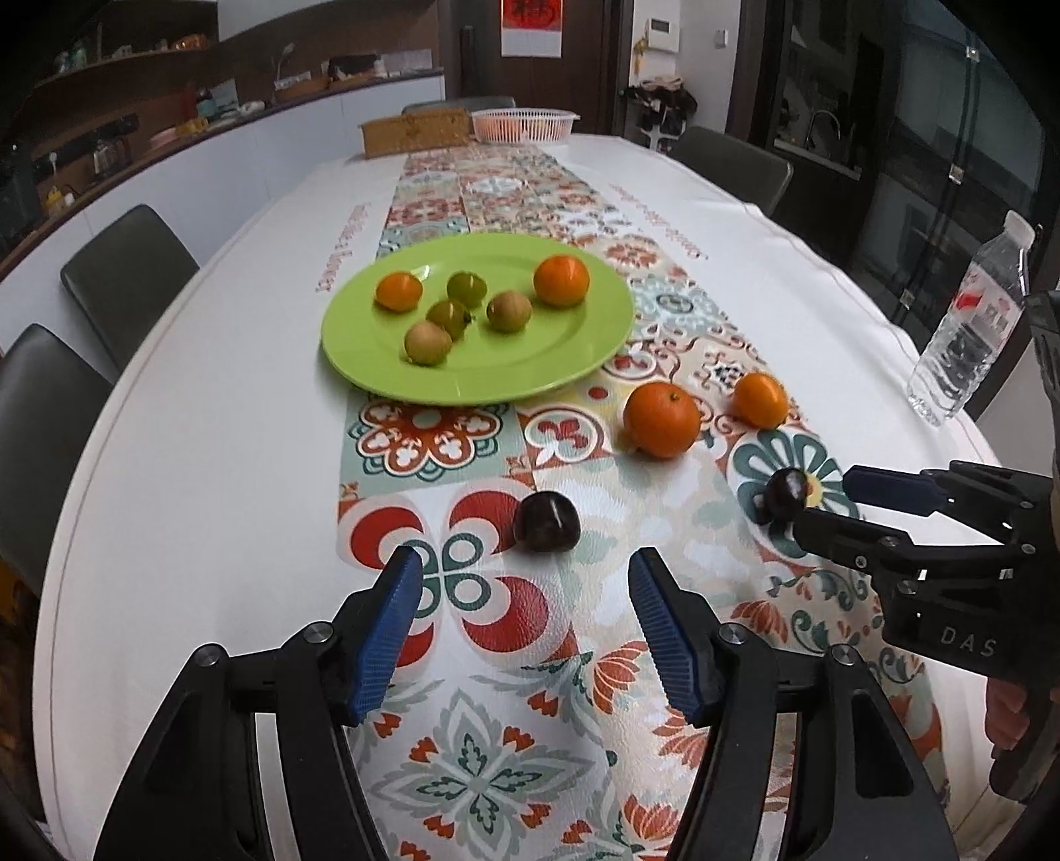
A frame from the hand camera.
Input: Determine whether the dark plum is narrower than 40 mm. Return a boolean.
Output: True
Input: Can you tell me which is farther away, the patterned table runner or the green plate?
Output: The green plate.
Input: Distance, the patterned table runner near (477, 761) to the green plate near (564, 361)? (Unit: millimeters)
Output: 204 mm.
